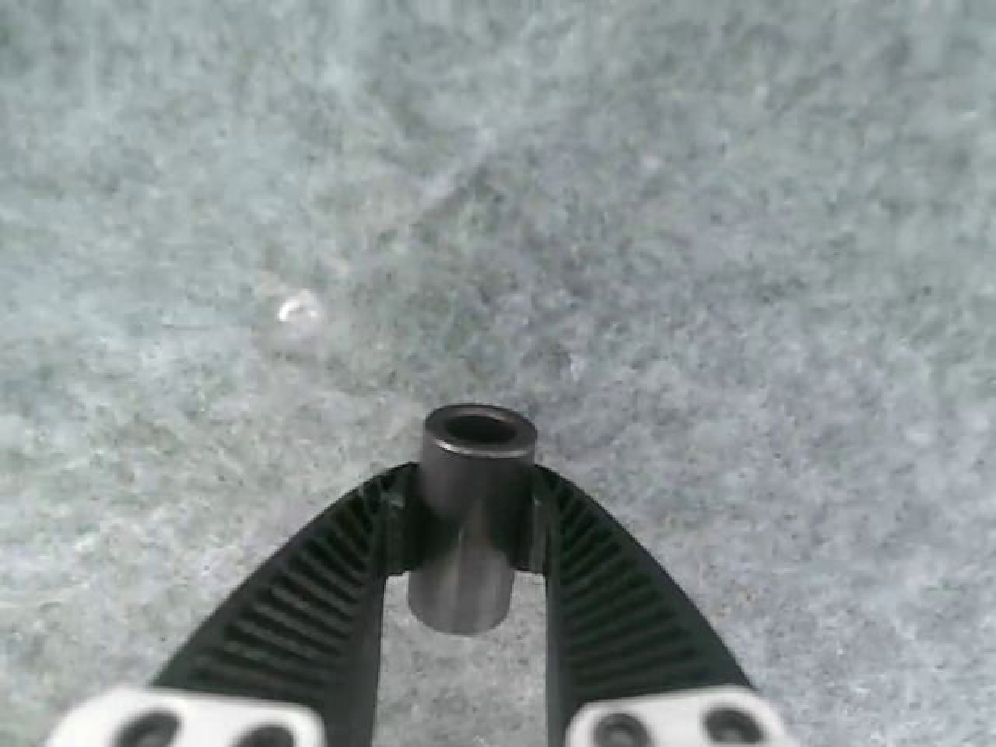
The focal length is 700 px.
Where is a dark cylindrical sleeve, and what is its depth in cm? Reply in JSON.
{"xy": [470, 531], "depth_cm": 11.2}
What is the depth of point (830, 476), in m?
0.13
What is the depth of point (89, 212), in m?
0.12
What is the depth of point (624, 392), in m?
0.13
